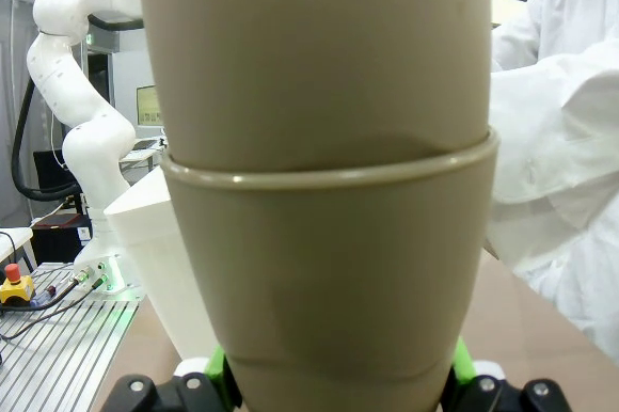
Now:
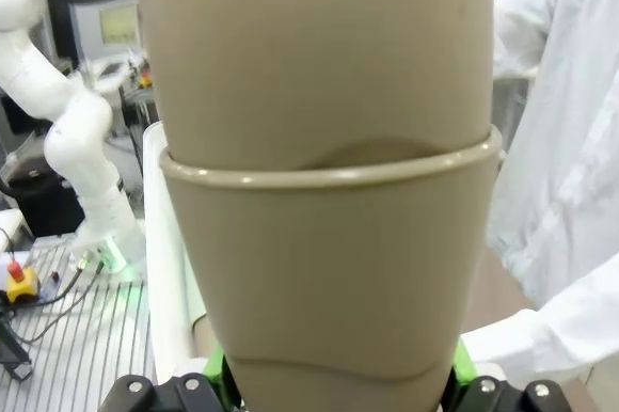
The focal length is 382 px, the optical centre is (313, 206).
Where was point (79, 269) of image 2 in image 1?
[76, 280]
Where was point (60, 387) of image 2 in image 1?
[25, 381]
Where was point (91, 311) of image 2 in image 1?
[79, 322]
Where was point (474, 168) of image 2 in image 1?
on the gripper
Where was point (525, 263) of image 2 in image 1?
[541, 278]
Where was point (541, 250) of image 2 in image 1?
[556, 258]
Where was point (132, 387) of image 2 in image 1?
on the gripper
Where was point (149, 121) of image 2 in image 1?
hidden
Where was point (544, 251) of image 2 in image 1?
[559, 257]
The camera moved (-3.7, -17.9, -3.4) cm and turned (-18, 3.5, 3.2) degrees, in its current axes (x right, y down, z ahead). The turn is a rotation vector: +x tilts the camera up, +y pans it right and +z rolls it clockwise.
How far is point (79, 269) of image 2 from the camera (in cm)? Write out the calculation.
Match in image 1: (76, 280)
Lens distortion: too large to triangulate
Depth by eye ≈ 76.7 cm
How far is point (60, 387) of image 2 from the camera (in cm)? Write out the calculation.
Match in image 1: (25, 381)
Lens distortion: too large to triangulate
Depth by eye ≈ 58.1 cm
